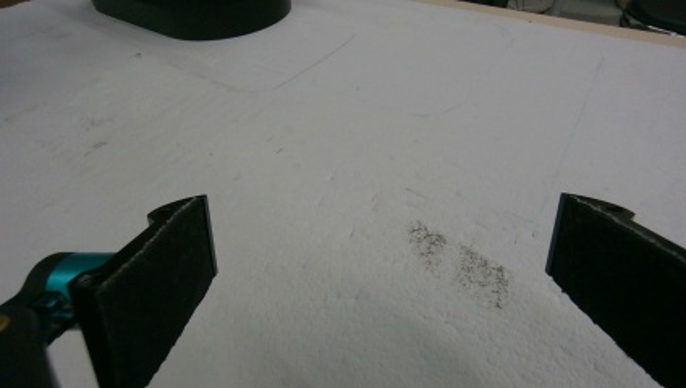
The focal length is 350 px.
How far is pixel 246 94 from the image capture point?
0.271 metres

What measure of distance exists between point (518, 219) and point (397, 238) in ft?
0.206

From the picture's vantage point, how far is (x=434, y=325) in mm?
142

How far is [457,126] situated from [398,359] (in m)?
0.155

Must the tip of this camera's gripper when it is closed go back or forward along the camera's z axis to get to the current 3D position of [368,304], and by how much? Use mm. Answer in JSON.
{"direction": "forward", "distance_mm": 37}

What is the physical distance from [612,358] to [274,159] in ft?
0.609

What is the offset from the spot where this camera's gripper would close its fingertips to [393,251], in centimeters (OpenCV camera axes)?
(1.5, 2.1, 5.4)

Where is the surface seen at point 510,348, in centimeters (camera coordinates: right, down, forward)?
(6.4, 6.0, 13.4)

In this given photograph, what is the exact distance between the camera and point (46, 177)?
0.710ft

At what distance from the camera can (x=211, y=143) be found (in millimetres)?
231

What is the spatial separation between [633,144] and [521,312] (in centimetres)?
14.7

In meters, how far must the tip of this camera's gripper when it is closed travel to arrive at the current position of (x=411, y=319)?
0.058

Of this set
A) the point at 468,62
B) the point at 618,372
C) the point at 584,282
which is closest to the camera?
the point at 584,282

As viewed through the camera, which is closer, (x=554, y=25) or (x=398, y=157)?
(x=398, y=157)

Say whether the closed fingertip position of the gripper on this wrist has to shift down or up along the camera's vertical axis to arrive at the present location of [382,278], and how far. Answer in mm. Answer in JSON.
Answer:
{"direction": "down", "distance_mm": 32}

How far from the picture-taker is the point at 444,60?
295 millimetres

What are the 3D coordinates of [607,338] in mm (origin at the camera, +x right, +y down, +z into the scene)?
(102, 56, 134)

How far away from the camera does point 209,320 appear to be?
0.482 feet

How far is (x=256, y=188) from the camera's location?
0.655 feet

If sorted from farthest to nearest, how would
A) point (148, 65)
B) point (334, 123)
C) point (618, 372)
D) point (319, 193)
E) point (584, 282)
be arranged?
point (148, 65) > point (334, 123) > point (319, 193) > point (618, 372) > point (584, 282)

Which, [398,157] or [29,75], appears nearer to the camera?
[398,157]

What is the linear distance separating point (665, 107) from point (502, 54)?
0.120m

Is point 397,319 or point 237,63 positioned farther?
point 237,63

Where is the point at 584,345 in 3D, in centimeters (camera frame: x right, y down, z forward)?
(9.3, 5.8, 13.3)

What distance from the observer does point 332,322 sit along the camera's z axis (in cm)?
14.4

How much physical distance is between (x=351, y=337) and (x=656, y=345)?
9.6cm

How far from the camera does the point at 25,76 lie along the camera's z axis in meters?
0.318
